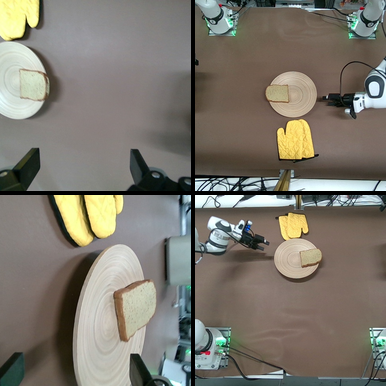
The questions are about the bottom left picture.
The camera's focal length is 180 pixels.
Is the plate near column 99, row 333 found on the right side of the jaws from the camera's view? yes
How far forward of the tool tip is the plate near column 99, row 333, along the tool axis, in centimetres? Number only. 15.3
